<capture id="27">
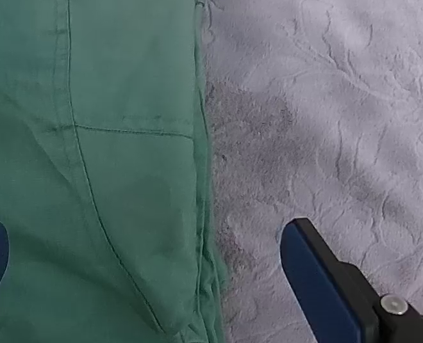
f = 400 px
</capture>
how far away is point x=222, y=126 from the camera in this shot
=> 22cm
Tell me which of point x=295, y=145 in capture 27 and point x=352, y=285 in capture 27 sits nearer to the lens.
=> point x=352, y=285 in capture 27
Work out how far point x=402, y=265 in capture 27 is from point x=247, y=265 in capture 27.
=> 10cm
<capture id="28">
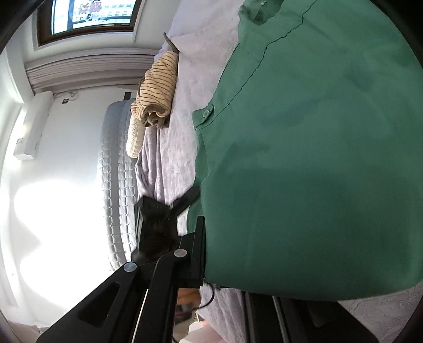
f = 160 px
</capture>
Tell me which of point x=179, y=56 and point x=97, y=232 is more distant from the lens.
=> point x=97, y=232
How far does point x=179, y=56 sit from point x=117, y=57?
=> 126cm
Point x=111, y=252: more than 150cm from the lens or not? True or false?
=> false
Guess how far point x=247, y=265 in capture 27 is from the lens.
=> 21cm
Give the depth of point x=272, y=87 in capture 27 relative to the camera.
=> 22cm
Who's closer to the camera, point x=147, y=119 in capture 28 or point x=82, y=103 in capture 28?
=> point x=147, y=119 in capture 28
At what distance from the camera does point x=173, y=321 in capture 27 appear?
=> 18cm
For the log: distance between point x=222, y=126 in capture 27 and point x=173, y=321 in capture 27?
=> 11cm
